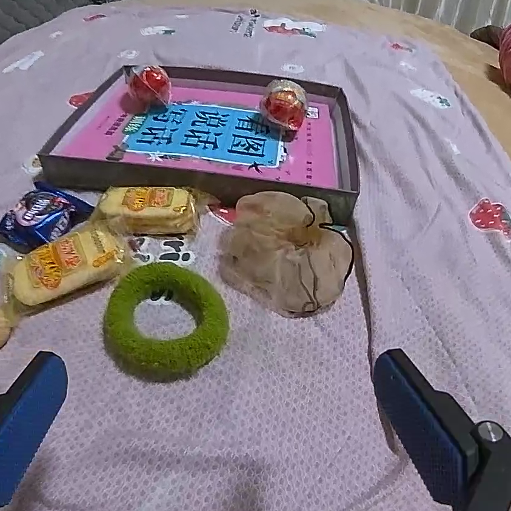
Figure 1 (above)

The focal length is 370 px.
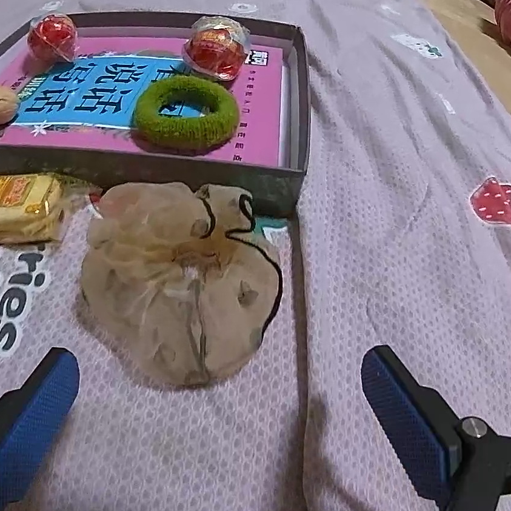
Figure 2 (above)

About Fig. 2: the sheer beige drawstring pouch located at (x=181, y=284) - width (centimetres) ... 8.9
